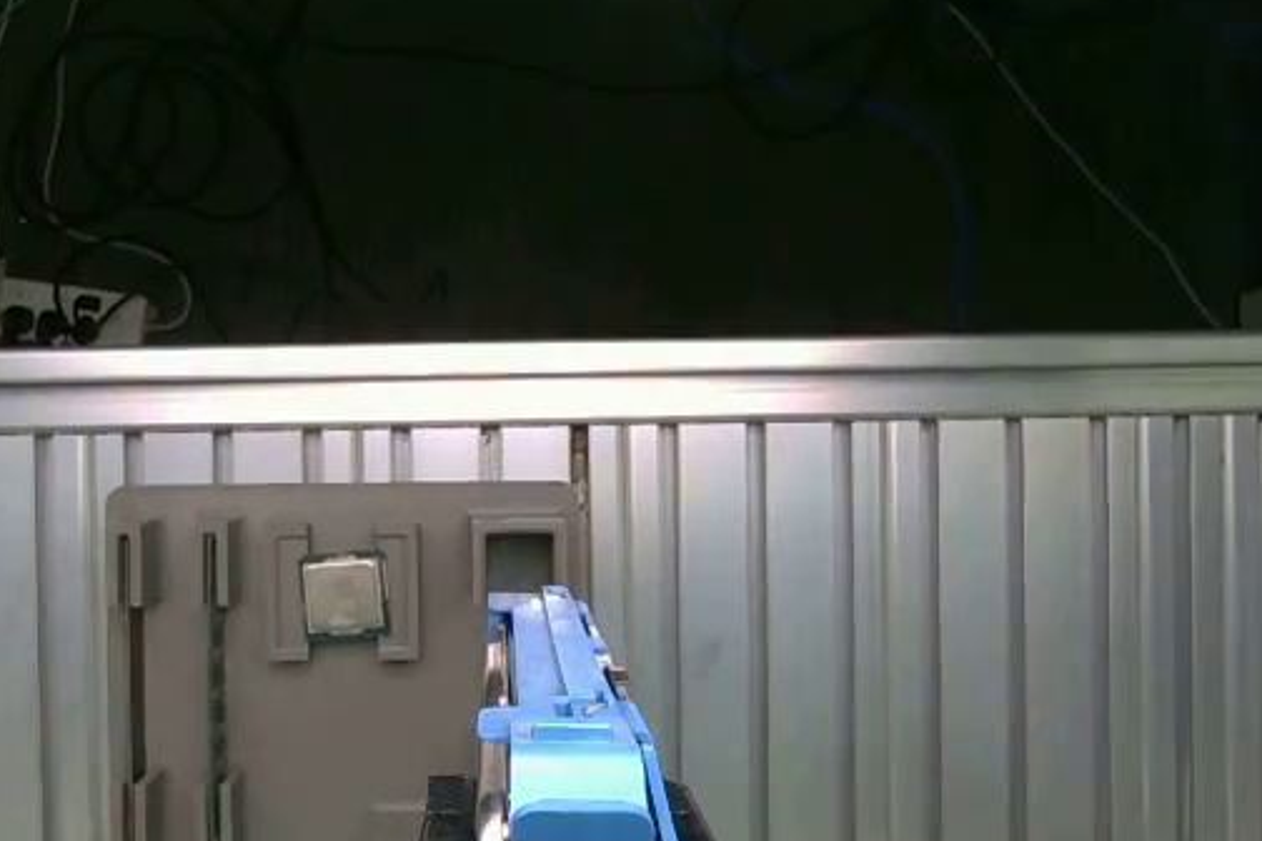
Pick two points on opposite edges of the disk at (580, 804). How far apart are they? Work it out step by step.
Physical size ≈ 2.6 cm
Edge pixels: (479, 804), (669, 804)
Apparent size = 669 - 479 = 190 px
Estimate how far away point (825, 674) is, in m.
0.450
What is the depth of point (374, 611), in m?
0.424
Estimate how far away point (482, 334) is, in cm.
127.5
